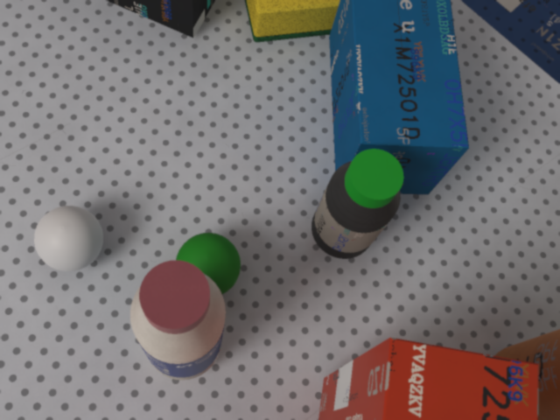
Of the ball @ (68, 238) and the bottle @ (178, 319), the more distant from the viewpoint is the ball.
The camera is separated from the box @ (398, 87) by 39.1 cm.
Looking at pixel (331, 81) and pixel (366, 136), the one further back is pixel (331, 81).
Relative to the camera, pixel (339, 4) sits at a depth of 44.9 cm.
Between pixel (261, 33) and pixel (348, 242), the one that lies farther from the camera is pixel (261, 33).
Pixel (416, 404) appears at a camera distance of 24.9 cm.
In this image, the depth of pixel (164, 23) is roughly 47.3 cm.
